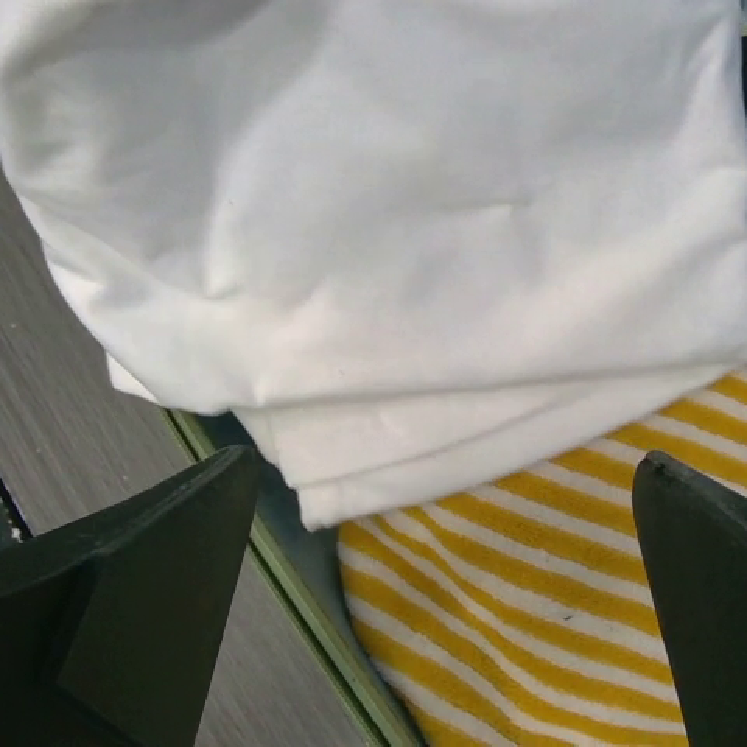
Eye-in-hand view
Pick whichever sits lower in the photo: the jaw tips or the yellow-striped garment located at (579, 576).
the yellow-striped garment located at (579, 576)
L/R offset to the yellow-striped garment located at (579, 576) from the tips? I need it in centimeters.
right 5.1 centimeters
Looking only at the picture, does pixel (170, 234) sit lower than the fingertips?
no
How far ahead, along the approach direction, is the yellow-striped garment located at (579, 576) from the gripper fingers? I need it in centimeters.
2.5 centimeters
